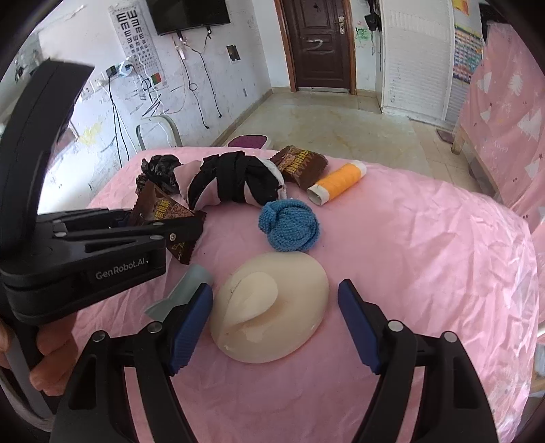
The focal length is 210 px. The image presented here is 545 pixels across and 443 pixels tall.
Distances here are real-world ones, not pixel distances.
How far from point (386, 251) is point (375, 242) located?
0.034 ft

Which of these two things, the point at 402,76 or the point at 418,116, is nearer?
the point at 402,76

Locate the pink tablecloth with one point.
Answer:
(426, 256)

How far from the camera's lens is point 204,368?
9.9 cm

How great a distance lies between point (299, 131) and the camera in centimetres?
167.7

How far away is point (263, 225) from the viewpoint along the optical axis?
128mm

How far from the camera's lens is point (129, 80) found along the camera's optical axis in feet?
2.362

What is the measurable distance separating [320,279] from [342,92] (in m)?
2.943

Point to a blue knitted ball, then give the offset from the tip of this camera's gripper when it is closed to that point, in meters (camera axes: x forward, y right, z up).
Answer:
(290,225), offset (-0.005, 0.009, 0.041)

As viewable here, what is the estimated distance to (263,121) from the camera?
1.904 metres

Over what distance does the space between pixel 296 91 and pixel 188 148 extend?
2.830m

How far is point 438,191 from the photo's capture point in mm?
137

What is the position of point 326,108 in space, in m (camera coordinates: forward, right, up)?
(1.918, 0.575, 1.331)

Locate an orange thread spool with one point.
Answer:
(337, 182)

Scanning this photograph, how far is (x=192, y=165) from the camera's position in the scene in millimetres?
164

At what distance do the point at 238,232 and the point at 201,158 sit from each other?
0.416 feet

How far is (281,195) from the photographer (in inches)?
5.75

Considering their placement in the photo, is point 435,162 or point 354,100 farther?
point 354,100

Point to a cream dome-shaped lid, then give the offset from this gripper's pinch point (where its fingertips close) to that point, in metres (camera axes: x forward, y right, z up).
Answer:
(273, 303), offset (-0.028, -0.001, 0.001)

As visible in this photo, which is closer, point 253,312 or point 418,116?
point 253,312

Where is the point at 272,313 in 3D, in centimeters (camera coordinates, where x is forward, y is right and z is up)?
(10.2, -0.1, -4.2)
